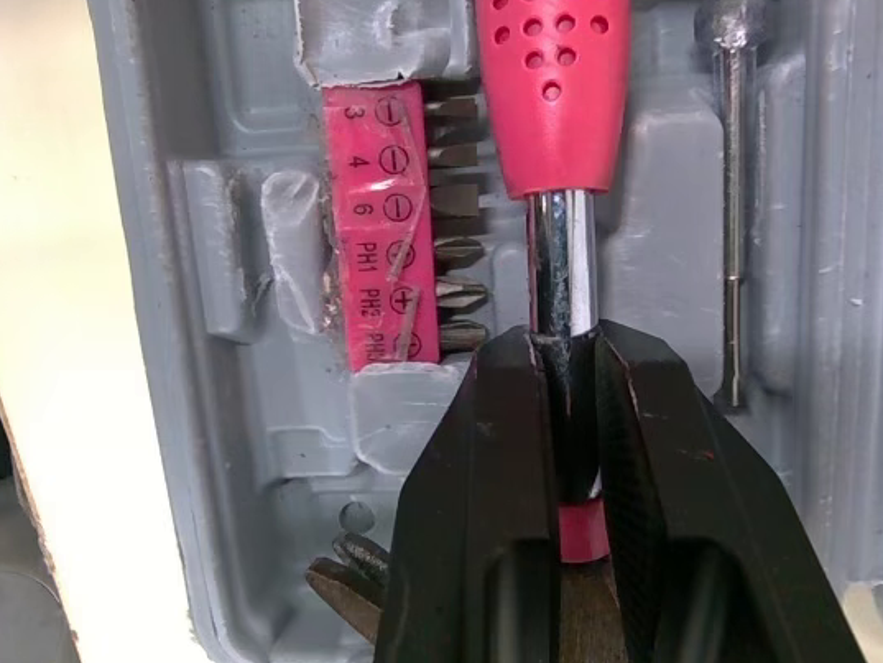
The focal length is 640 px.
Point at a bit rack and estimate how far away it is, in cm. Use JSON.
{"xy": [380, 224], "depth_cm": 10.5}
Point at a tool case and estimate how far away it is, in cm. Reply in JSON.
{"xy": [134, 143], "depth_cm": 10.4}
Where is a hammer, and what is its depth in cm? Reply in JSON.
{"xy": [551, 30], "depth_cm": 8.8}
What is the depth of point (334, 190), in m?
0.103
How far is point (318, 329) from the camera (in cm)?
11.0
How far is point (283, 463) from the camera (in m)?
0.117
